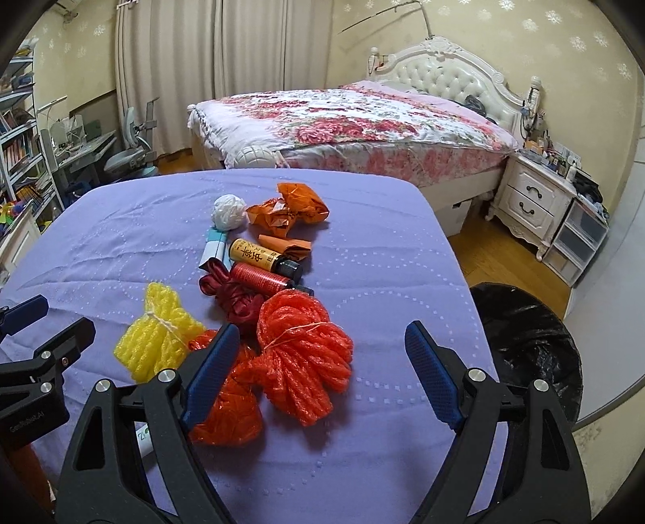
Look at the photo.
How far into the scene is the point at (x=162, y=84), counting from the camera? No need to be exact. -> 162 cm
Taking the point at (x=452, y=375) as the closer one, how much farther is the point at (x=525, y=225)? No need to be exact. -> 117 cm
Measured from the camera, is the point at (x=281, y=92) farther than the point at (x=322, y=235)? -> Yes
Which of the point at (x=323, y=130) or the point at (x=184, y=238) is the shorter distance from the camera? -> The point at (x=184, y=238)
